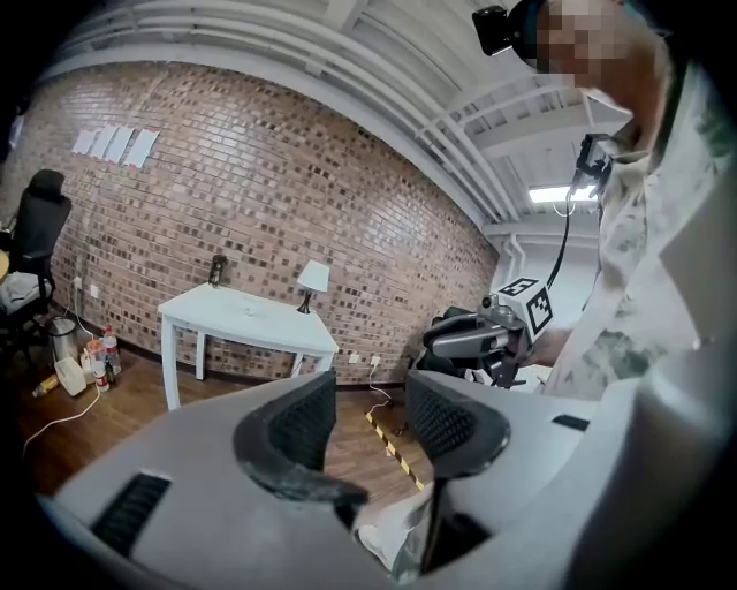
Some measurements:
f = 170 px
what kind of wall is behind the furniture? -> It's a brick wall in mixed brown tones.
For this image, determine the depth of the point at x=276, y=327. Use mm. -> 769 mm.
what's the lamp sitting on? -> The lamp is on the white table against the wall.
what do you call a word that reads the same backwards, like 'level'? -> It's called a palindrome.
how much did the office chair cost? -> can't tell from a photo
How much farther off is pixel x=283, y=289 than pixel x=309, y=433, in mm? -> 1125 mm.
